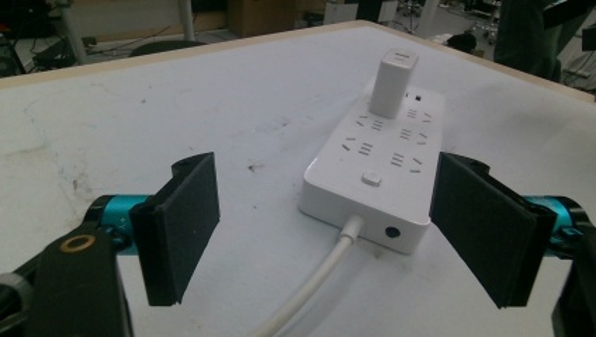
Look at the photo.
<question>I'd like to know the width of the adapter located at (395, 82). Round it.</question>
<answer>roughly 3 cm</answer>
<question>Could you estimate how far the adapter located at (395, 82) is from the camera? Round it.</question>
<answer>roughly 26 cm</answer>
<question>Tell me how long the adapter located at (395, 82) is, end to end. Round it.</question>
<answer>roughly 6 cm</answer>
